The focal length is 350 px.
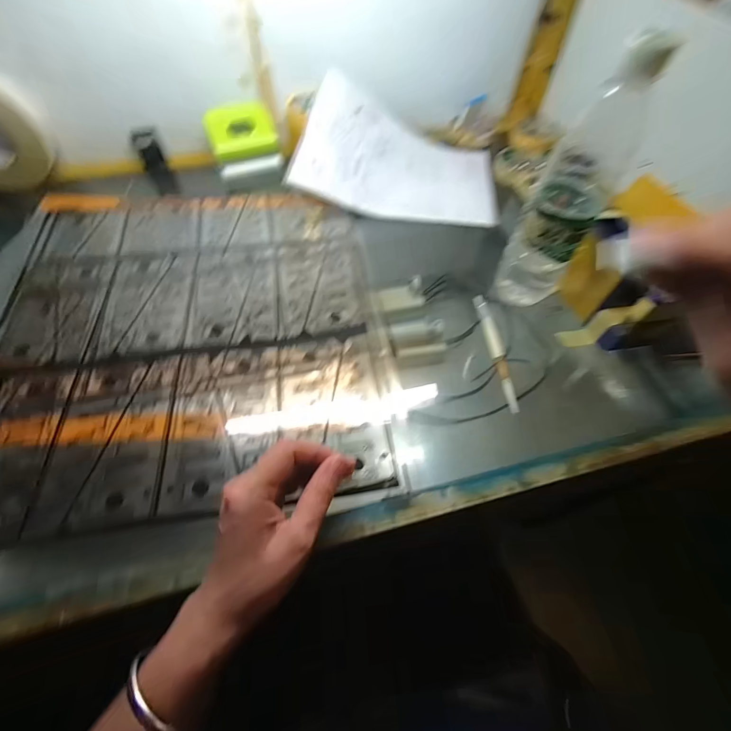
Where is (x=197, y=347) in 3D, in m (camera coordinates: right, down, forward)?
(-0.176, -0.019, 0.364)

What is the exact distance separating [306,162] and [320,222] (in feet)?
0.296

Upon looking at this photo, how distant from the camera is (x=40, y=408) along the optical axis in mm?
323

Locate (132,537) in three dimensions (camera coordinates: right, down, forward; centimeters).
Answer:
(-17.8, 13.1, 26.4)

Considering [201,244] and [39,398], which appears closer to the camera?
[39,398]

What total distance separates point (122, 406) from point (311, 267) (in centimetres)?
25.2

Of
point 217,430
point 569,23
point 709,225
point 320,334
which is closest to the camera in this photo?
point 709,225

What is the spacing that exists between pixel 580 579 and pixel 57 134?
5.219ft

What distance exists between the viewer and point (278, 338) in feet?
1.218

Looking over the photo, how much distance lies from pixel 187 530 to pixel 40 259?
0.418m

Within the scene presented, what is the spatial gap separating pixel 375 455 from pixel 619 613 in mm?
1135

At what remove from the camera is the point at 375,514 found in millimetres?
279

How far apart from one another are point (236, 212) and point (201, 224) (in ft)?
0.173

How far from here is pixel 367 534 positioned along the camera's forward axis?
0.272m

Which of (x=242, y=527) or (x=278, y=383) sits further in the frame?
(x=278, y=383)

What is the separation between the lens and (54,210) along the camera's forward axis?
0.489m

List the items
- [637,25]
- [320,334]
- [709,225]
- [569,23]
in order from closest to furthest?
1. [709,225]
2. [320,334]
3. [637,25]
4. [569,23]

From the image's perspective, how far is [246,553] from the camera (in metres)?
0.201

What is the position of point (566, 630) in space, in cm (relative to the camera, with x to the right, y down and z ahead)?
(60.9, 80.2, 104.7)

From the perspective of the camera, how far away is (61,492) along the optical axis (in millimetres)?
279

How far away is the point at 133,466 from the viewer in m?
0.295

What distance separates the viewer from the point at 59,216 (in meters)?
0.484

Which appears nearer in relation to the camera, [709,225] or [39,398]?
[709,225]
